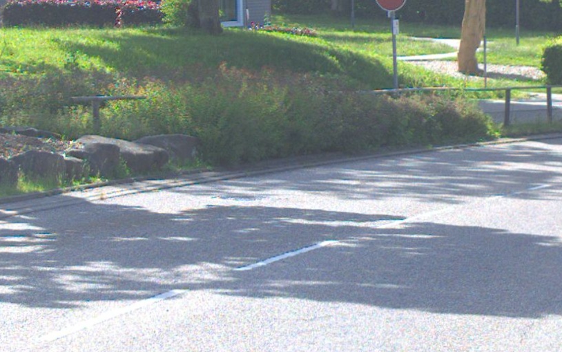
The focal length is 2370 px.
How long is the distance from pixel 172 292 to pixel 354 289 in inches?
51.5

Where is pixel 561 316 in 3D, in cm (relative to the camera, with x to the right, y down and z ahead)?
(178, 88, 1504)

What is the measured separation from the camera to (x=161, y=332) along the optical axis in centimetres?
1384

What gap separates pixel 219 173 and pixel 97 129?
1.97 metres

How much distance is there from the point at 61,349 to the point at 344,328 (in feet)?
6.53

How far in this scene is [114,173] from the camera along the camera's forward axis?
1047 inches

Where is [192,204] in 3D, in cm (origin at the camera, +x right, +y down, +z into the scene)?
(-92, 29, 2450)

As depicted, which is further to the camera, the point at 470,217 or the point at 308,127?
the point at 308,127

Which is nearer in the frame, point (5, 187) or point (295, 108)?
point (5, 187)

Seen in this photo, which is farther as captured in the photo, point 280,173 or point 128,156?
point 280,173

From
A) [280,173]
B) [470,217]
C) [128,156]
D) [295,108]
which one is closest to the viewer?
[470,217]

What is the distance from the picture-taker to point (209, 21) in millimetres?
61108

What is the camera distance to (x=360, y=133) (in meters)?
33.8

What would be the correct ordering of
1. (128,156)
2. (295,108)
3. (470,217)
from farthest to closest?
(295,108)
(128,156)
(470,217)

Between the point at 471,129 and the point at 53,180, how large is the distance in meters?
14.9

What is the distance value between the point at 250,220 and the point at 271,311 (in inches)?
303

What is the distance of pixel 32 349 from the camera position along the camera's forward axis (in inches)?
509

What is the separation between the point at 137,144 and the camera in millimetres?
27604

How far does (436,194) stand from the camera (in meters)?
26.8

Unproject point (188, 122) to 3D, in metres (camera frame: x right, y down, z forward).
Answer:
(-1.19, -0.67, 30.21)

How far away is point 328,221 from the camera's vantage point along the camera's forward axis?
22.8 meters

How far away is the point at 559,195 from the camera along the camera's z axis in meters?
27.0

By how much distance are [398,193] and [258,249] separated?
301 inches
